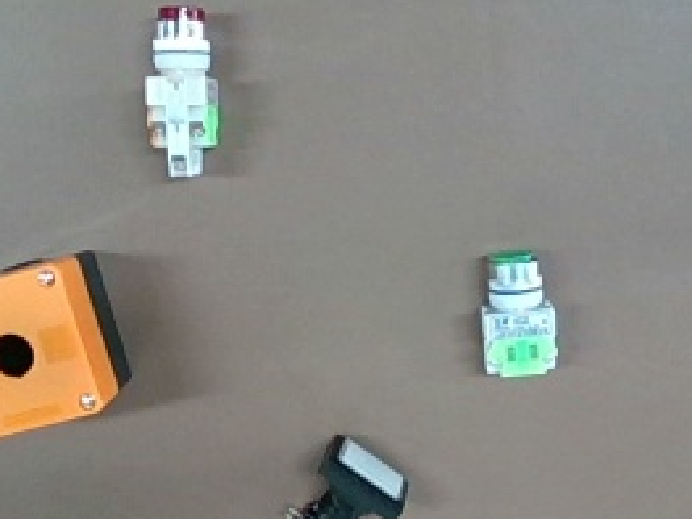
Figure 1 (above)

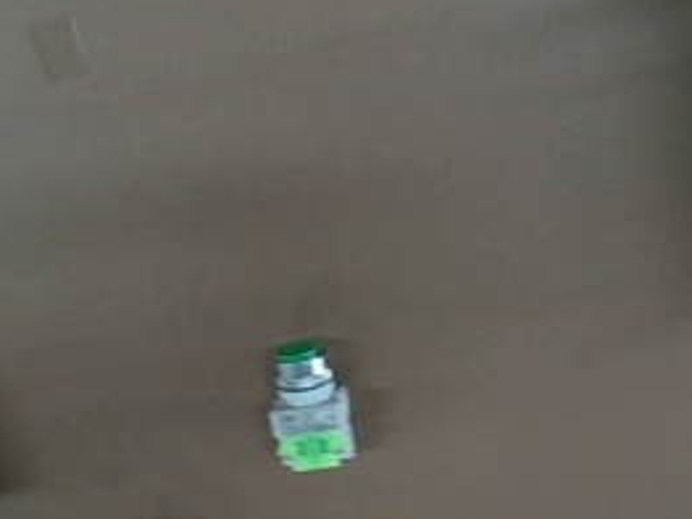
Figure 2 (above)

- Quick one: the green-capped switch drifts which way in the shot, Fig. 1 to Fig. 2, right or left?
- Left
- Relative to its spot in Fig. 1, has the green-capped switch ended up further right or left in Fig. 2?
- Left
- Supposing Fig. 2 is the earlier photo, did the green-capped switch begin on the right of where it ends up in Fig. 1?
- No
